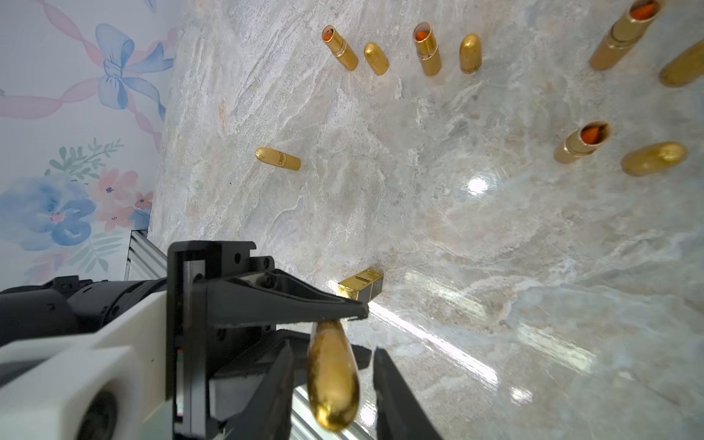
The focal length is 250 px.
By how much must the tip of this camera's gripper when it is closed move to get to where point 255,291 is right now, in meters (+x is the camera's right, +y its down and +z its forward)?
(-0.038, -0.020, 0.019)

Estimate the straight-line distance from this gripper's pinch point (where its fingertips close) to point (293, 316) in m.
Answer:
0.030

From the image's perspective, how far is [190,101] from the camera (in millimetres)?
422

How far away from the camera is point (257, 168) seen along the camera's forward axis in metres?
0.358

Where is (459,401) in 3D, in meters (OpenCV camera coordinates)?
(0.126, 0.173, 0.252)

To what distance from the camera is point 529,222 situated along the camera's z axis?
0.685 ft

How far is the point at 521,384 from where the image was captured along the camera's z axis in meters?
0.224

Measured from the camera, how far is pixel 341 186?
0.963 ft

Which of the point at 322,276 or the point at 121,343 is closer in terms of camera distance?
the point at 121,343

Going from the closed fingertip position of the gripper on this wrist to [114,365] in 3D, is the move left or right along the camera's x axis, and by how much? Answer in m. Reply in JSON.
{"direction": "left", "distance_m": 0.070}

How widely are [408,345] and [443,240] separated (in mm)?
117

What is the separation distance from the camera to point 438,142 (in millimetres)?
238

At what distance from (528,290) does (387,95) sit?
0.216 metres

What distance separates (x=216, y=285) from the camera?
0.371 feet

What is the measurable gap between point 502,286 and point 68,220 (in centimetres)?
78.1

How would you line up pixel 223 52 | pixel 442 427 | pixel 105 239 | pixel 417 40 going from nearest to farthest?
pixel 417 40, pixel 442 427, pixel 223 52, pixel 105 239

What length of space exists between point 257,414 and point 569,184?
0.253 meters

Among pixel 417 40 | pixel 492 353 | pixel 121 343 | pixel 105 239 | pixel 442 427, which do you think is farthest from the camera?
pixel 105 239

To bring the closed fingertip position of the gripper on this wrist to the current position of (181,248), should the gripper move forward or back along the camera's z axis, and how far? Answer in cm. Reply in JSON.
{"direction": "forward", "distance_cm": 3.6}

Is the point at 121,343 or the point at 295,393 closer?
the point at 121,343

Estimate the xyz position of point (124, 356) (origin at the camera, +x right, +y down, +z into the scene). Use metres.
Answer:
(-0.069, 0.042, 0.081)

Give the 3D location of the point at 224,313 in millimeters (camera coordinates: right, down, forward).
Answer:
(-51, 40, 113)

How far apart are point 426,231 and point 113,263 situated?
745 millimetres

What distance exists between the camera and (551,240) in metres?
0.203

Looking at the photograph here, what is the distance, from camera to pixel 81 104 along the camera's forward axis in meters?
0.481

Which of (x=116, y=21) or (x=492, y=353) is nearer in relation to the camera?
(x=492, y=353)

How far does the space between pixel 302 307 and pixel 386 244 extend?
172 millimetres
